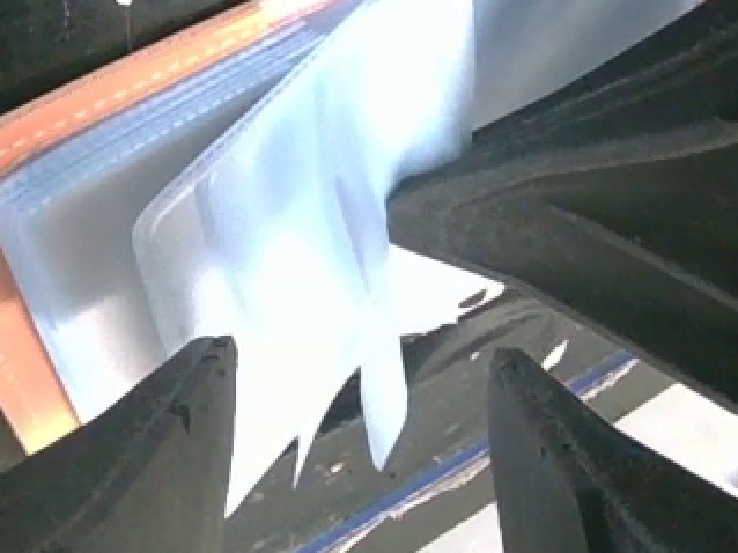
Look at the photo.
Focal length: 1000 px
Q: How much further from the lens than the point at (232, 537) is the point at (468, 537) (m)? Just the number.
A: 0.135
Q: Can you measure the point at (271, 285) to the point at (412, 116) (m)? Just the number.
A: 0.040
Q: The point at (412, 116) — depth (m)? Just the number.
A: 0.176
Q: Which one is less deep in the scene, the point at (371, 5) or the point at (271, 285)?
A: point at (371, 5)
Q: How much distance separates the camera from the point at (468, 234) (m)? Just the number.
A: 0.188
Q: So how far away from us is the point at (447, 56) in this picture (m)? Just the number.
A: 0.172
